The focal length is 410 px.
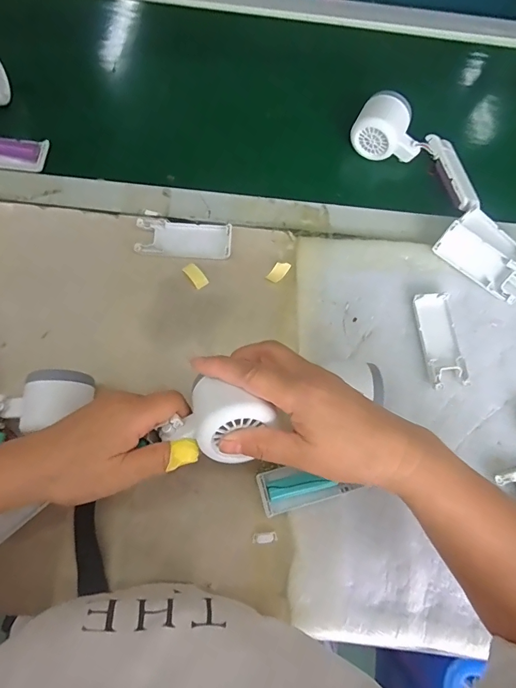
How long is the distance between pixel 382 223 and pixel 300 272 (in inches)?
4.56

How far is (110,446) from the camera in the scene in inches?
10.26

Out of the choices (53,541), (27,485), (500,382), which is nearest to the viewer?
(27,485)

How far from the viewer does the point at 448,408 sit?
0.424 metres

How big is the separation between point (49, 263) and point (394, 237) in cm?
39.1

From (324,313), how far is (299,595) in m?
0.274

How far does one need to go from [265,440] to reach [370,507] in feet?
0.596

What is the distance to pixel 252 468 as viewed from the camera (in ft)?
1.306

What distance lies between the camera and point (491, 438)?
41.7 centimetres

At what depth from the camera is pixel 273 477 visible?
0.384 meters

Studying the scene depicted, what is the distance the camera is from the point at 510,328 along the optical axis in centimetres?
45.3

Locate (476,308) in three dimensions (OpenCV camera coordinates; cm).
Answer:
(24.2, -4.0, 45.3)

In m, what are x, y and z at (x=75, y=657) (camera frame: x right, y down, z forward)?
(-0.099, 0.171, 0.223)

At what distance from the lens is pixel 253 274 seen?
46.0 cm

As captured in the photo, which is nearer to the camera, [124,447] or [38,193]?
[124,447]

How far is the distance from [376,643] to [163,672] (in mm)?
221

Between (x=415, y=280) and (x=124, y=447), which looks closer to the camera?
(x=124, y=447)

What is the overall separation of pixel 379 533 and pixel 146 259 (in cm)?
36.5

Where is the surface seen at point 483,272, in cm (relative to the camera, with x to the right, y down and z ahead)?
(25.2, -8.0, 45.6)

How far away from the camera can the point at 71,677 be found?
0.213 metres

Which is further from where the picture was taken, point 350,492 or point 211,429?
point 350,492

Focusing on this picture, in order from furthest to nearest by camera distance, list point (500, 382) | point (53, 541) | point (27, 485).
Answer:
point (500, 382), point (53, 541), point (27, 485)

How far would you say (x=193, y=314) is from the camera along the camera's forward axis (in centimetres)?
44.0
